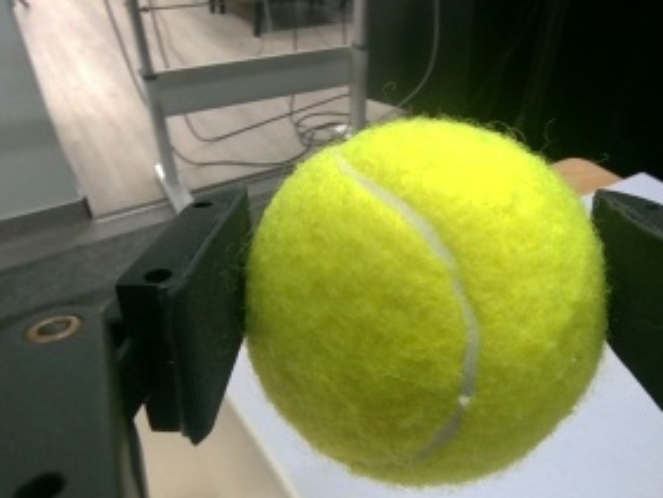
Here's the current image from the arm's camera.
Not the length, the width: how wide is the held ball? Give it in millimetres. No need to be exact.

67

